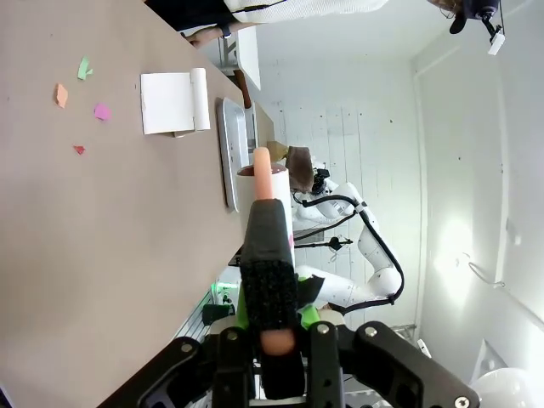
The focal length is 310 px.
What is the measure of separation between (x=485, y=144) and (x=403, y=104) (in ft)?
6.45

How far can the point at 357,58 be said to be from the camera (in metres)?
3.91

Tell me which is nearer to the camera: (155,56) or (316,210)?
(155,56)

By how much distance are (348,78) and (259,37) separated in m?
1.40

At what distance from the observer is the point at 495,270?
7.261 feet

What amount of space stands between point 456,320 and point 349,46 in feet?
11.97

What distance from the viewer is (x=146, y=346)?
417 mm

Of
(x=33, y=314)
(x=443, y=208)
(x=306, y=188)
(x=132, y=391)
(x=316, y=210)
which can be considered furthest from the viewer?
(x=443, y=208)

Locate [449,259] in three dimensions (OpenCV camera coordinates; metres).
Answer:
(2.032, 0.472, 3.244)

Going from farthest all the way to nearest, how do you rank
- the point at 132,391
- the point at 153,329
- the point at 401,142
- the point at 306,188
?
the point at 401,142 > the point at 306,188 > the point at 153,329 > the point at 132,391

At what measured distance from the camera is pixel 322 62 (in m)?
4.01

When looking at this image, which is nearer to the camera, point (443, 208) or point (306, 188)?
point (306, 188)

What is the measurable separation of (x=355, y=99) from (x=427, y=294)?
298.9 cm

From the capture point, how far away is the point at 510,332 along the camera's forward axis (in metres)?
1.88

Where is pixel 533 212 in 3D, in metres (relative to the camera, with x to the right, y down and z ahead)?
(1.817, -0.050, 1.654)

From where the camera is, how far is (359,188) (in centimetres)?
424.8

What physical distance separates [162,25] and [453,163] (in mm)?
3355

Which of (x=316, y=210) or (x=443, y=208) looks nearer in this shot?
(x=316, y=210)

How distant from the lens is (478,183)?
8.140 feet

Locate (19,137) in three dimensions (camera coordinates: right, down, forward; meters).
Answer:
(-0.240, -0.077, 0.206)

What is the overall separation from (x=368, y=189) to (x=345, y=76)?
5.438 feet

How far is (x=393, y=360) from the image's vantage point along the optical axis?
0.09 metres

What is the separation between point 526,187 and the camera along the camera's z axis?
5.645 feet
